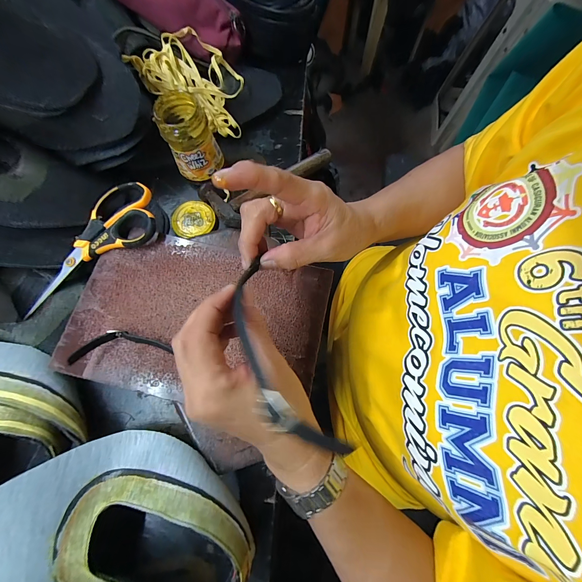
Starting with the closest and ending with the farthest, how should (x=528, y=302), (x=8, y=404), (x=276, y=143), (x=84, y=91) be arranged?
(x=528, y=302), (x=8, y=404), (x=84, y=91), (x=276, y=143)

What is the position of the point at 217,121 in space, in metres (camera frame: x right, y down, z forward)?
(-0.106, -0.245, 0.395)

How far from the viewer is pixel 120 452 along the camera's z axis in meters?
0.269

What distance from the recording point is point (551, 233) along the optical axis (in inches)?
6.21

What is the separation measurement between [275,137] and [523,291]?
38.5 centimetres

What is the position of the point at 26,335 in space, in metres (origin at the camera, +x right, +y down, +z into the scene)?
(-0.284, 0.048, 0.293)

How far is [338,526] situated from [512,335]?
17.5 centimetres

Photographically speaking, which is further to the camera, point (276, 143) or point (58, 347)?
point (276, 143)

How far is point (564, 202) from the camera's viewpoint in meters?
0.155

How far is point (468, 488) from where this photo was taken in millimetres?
168

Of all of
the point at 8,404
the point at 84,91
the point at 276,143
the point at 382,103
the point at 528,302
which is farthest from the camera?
the point at 382,103

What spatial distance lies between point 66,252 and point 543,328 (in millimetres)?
444

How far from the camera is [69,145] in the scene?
0.319 meters

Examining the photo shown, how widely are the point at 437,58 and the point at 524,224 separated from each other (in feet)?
4.861

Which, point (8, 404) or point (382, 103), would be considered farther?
point (382, 103)

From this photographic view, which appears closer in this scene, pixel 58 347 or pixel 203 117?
pixel 58 347

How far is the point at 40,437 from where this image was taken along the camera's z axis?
258mm

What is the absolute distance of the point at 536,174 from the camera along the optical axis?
16.6 centimetres

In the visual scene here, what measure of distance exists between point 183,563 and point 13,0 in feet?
1.860

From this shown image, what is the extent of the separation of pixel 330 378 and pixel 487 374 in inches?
10.45

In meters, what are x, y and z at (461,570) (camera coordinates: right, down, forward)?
(0.121, 0.199, 0.194)

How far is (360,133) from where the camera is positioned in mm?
1379

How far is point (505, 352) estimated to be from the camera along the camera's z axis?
168 mm
